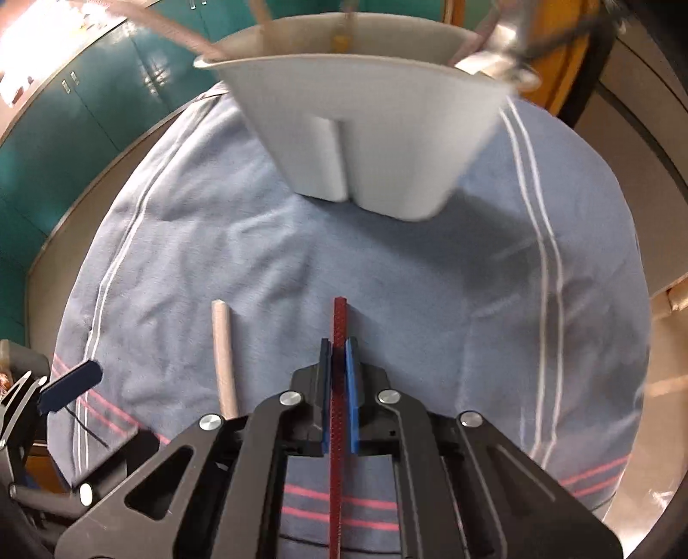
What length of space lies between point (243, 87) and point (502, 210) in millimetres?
162

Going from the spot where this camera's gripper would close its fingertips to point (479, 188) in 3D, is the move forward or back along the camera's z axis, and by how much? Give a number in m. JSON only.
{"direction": "forward", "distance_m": 0.025}

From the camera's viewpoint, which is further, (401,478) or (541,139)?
(541,139)

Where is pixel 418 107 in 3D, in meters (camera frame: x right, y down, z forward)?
(0.025, -0.056, 0.070)

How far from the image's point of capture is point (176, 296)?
0.143 metres

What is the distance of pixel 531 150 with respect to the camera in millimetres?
154

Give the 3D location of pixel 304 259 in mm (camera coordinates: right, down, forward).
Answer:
(-20, -11, 146)

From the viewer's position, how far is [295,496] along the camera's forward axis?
3.88 inches

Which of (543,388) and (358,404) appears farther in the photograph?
(543,388)

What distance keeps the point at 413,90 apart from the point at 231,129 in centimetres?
18.9

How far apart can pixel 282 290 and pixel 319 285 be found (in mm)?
21

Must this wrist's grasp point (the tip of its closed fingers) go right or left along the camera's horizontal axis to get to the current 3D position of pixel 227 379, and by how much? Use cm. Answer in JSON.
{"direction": "left", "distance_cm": 6.0}

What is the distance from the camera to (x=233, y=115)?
0.198 metres

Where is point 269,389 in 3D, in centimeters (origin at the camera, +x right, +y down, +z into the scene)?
(-3.5, 5.5, 12.1)

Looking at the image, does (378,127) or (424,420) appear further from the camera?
(378,127)

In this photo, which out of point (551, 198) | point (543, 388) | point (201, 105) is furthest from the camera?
point (201, 105)

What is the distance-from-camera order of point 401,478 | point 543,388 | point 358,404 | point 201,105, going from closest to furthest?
point 401,478, point 358,404, point 543,388, point 201,105

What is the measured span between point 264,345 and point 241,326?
0.69 inches

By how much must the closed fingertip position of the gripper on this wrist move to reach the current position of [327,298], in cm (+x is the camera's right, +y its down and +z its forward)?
(-0.8, -2.7, 0.8)

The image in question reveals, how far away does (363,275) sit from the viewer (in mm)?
141

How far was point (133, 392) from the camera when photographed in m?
0.119

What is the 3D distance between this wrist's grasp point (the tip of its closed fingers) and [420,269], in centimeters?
6.0

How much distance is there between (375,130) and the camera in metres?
0.089

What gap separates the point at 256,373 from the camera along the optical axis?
0.125m

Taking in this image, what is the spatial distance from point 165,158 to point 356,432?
269mm

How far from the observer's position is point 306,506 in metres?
0.096

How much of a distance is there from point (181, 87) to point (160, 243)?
152.0 centimetres
